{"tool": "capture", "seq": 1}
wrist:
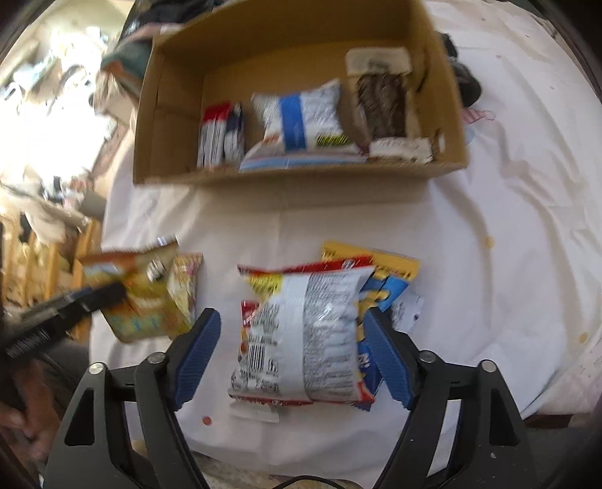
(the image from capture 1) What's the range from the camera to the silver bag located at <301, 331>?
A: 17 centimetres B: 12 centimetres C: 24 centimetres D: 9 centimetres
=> B: 12 centimetres
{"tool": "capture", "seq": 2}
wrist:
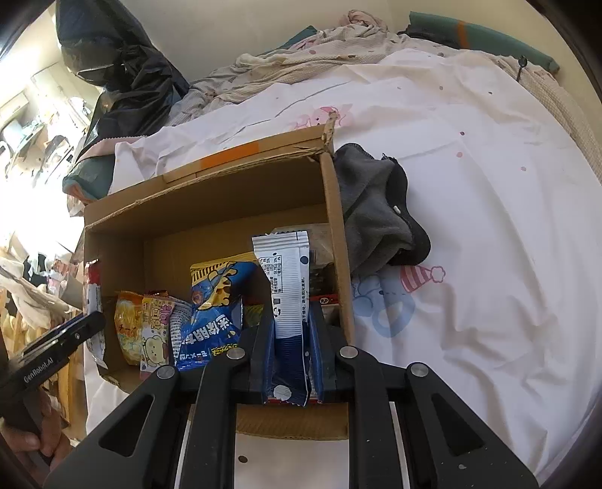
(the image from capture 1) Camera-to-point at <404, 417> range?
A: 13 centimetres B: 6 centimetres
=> A: 13 centimetres
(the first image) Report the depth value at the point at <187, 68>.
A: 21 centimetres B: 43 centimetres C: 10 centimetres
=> A: 21 centimetres
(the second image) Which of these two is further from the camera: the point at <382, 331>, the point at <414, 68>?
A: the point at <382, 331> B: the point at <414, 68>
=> B: the point at <414, 68>
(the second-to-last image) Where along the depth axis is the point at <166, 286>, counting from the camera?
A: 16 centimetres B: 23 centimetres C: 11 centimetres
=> A: 16 centimetres
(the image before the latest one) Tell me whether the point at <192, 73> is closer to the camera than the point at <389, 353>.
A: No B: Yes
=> A: No
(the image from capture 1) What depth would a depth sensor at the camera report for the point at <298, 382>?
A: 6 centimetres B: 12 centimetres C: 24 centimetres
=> B: 12 centimetres
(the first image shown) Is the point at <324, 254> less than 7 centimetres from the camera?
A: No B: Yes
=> A: No
